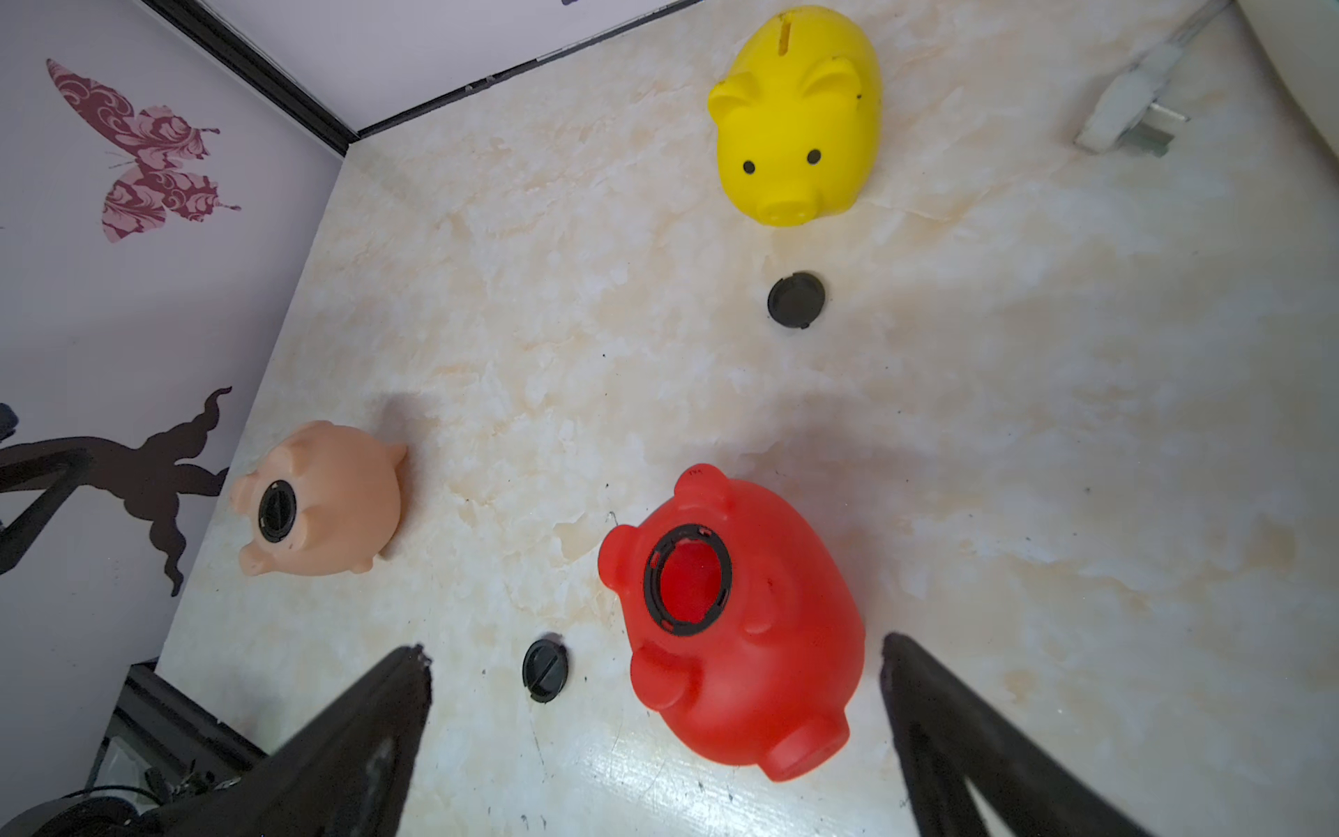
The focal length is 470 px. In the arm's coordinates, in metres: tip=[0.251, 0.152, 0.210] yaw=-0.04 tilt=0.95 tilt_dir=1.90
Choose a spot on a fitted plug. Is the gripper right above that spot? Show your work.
Fitted plug: pixel (277, 510)
Going straight down, the gripper lands at: (772, 647)
Offset right in the picture ~ -0.371 m
Offset up in the picture ~ 0.076 m
Picture right, in the arm's axes = (cos(yaw), sin(yaw)) = (cos(-0.04), sin(-0.04)) = (0.999, -0.040)
Picture up, in the arm's axes = (-sin(yaw), cos(yaw)) = (0.040, 0.999)
Move = offset right * picture right + offset up * picture up = -0.371 * (0.999, -0.040) + 0.076 * (0.040, 0.999) = (-0.368, 0.091) m
Target = tip + move = (0.251, 0.152) + (-0.368, 0.091) = (-0.117, 0.243) m
Distance to move = sqrt((-0.368)**2 + 0.091**2) = 0.379 m
Lined up (within 0.02 m)? 0.379 >= 0.02, so no
